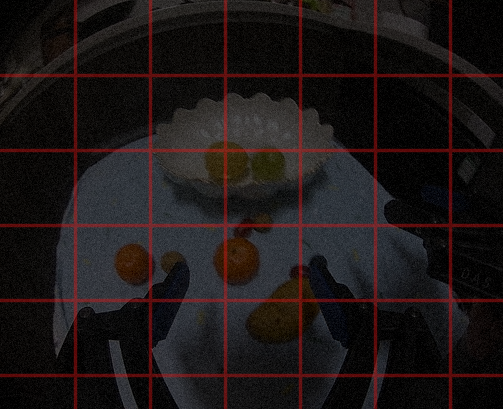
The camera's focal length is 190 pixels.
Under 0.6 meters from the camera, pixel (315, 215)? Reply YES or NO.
YES.

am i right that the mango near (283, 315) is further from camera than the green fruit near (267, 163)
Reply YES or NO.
NO.

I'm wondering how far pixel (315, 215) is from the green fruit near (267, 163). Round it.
It comes to 0.09 meters.

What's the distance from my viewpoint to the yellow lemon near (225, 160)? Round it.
That's 0.23 meters.

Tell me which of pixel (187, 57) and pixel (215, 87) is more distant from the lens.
I'd go with pixel (215, 87).

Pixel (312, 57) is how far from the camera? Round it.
Approximately 0.50 meters.

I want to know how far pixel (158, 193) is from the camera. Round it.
I'd estimate 0.27 meters.

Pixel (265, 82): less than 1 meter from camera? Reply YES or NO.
YES.

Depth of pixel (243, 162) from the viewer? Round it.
Somewhere near 0.24 meters.

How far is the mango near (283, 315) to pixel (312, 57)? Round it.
Estimated: 0.77 meters.

